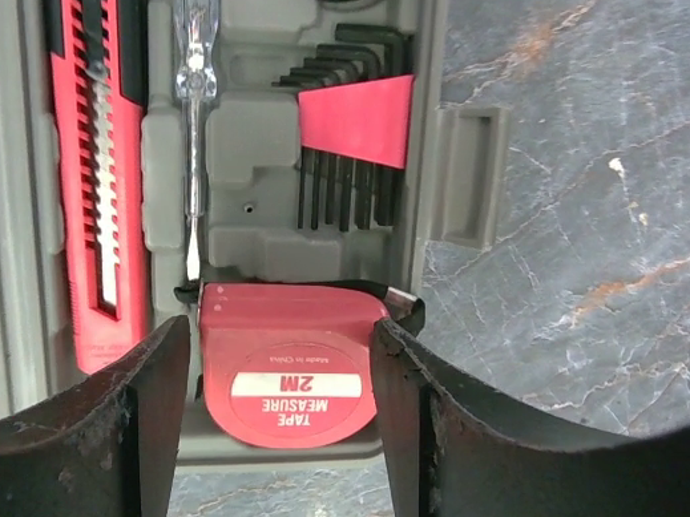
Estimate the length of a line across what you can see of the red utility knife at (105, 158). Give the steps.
True span ≈ 2.3 cm
Edge pixels: (60, 161), (140, 157)
Span in the image = √((140 − 60)² + (161 − 157)²) = 80 px
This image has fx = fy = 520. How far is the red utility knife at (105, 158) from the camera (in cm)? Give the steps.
Distance = focal length × true span / span in the image = 520 × 2.3 / 80 = 14.9 cm
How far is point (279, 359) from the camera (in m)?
0.14
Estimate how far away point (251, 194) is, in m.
0.17
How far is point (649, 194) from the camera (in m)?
0.20
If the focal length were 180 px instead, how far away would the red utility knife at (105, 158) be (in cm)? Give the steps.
Distance = focal length × true span / span in the image = 180 × 2.3 / 80 = 5.2 cm
